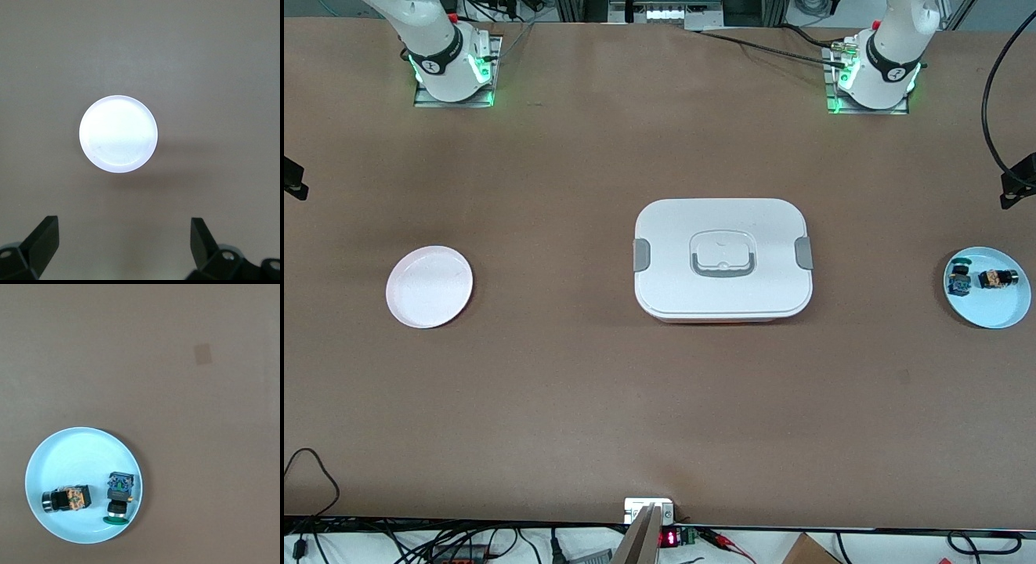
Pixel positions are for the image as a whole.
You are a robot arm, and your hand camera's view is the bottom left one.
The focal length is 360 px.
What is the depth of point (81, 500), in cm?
54.9
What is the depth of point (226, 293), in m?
0.532
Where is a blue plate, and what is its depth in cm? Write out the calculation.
Pixel: (79, 451)
Endpoints: (25, 485), (142, 485)
Span in pixels = 142 - 25 = 117 px
True span ≈ 18.5 cm
Distance from the camera = focal length * true span / span in pixels = 360 * 18.5 / 117 = 56.9 cm
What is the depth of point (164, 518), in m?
0.577
